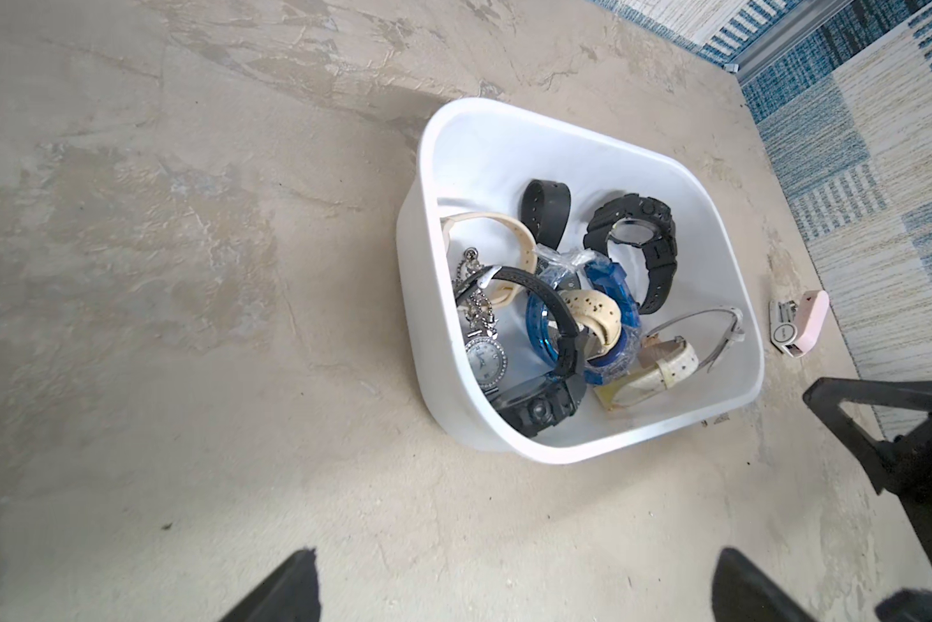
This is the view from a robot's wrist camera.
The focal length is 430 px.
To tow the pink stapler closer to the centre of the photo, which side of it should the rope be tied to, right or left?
Left
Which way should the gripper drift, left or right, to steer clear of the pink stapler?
Left
